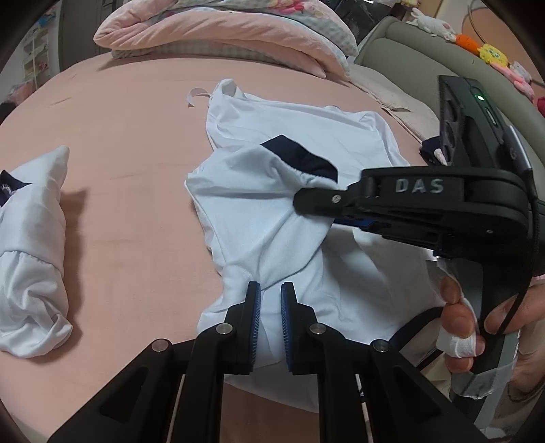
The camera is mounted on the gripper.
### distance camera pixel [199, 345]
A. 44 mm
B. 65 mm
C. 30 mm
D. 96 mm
B

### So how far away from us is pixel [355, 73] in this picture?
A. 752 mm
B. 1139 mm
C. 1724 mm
A

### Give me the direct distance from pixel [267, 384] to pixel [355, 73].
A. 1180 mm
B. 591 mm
A

